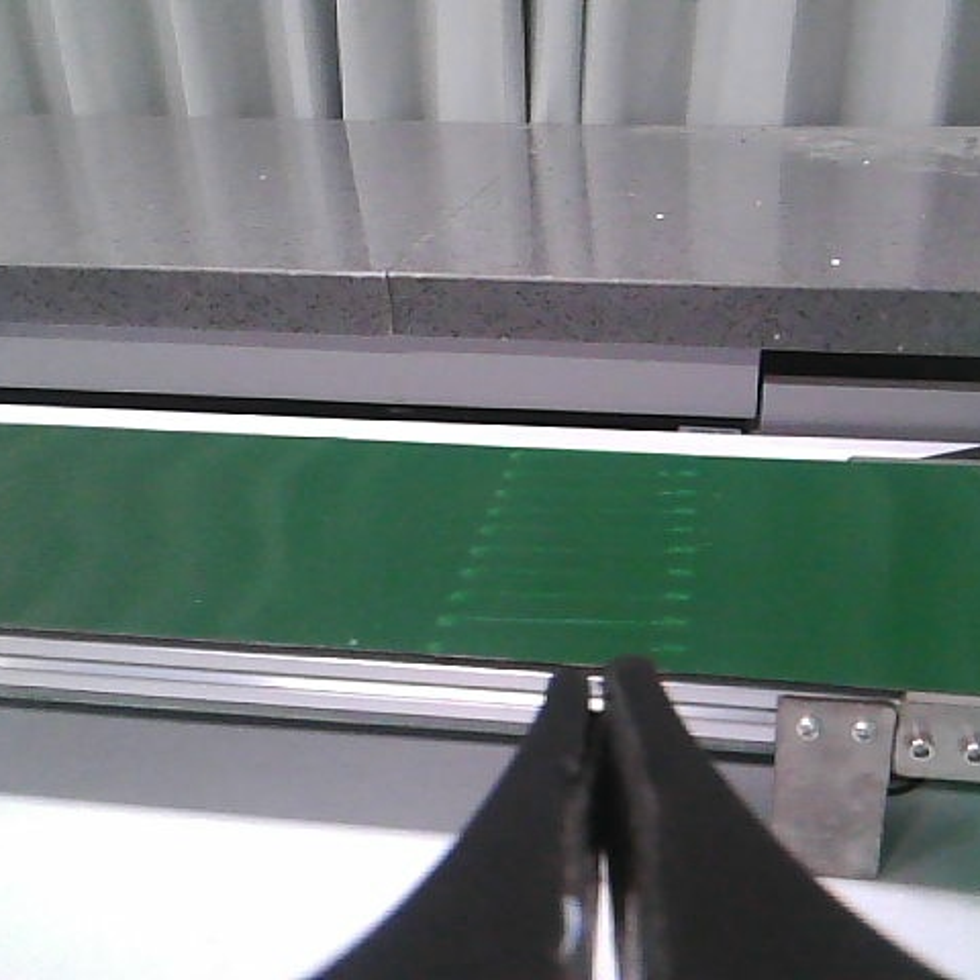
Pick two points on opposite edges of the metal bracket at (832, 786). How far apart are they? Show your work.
Real size: about 3.3 cm
Opposite edges: (774, 783), (886, 790)
Size in the image = sqrt((886 - 774)^2 + (790 - 783)^2) = 112 px
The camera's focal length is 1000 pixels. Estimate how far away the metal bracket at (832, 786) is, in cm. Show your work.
Depth = focal length * real size / size in the image = 1000 * 3.3 / 112 = 29.5 cm
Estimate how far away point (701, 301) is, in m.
0.577
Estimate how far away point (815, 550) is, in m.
0.367
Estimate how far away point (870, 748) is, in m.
0.297
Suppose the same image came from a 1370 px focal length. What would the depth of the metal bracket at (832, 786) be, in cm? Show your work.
Depth = focal length * real size / size in the image = 1370 * 3.3 / 112 = 40.4 cm
